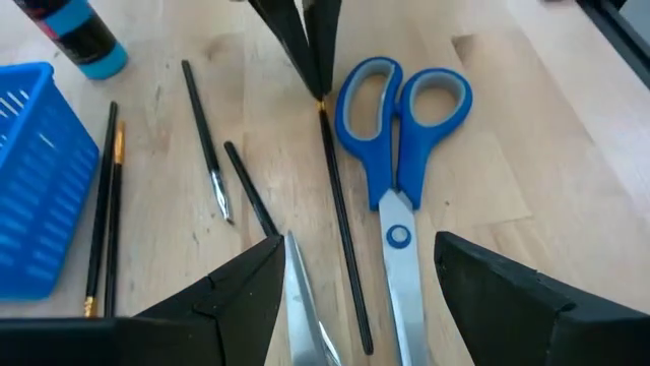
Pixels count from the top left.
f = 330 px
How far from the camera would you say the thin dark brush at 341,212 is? 16.5 centimetres
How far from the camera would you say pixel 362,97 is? 20.2 centimetres
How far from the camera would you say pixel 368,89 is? 20.5 centimetres
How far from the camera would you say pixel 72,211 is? 17.4 centimetres
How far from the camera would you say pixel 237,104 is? 21.0 centimetres
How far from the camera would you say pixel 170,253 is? 16.6 centimetres
